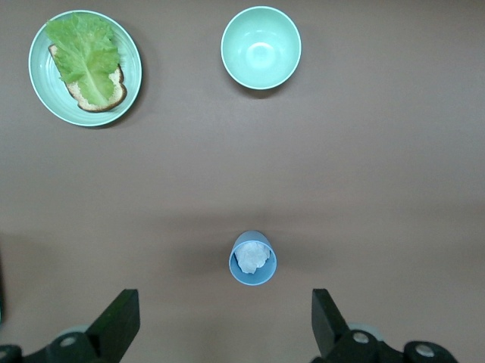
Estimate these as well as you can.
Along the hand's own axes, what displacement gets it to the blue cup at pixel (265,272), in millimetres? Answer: 47 right, then 126 down, then 350 forward
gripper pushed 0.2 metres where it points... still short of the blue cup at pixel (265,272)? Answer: Yes.
